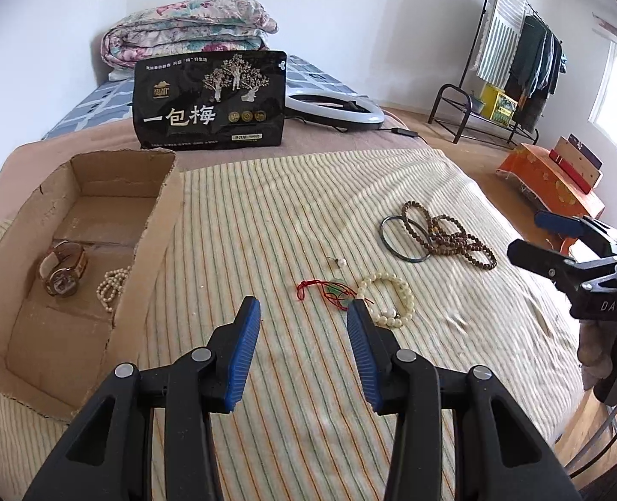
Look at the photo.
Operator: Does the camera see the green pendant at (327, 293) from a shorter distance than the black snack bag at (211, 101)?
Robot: Yes
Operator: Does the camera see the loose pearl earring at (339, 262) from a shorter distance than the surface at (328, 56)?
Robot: Yes
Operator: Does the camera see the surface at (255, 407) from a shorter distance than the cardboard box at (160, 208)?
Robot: Yes
